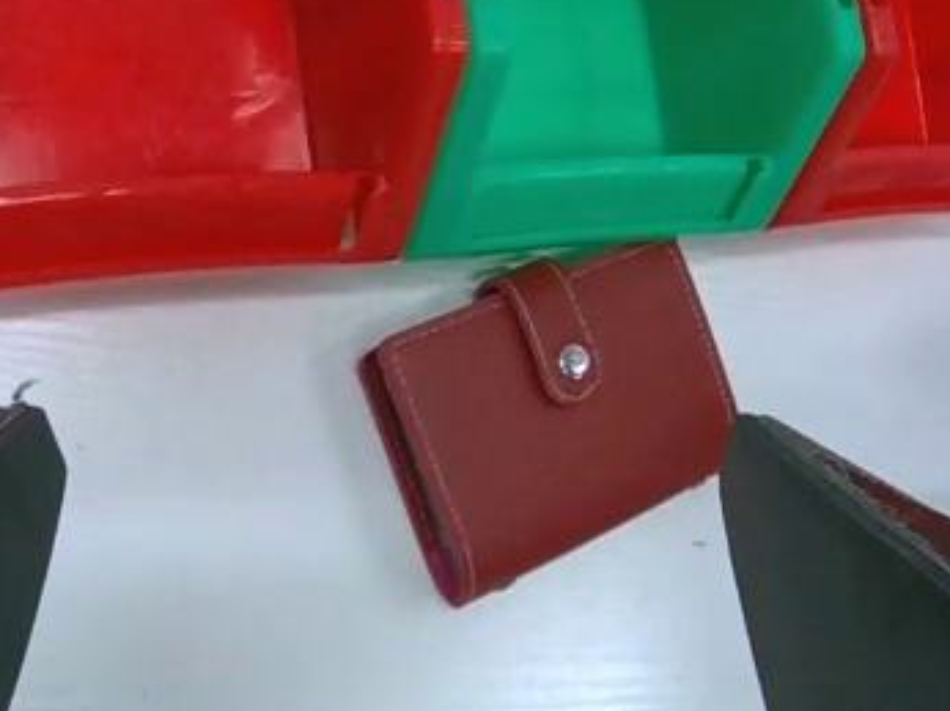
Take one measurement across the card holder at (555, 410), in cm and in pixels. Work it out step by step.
Physical size ≈ 7.6 cm
Edge pixels: (500, 279), (605, 530)
Apparent size = sqrt((605 - 500)^2 + (530 - 279)^2) = 272 px
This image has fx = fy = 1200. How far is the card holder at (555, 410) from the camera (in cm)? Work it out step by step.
Distance = focal length * physical size / apparent size = 1200 * 7.6 / 272 = 33.5 cm
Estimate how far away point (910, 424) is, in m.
0.416
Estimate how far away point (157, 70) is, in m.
0.310
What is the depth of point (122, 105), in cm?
30.5
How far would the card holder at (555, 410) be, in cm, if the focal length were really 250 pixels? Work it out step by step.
Distance = focal length * physical size / apparent size = 250 * 7.6 / 272 = 7.0 cm
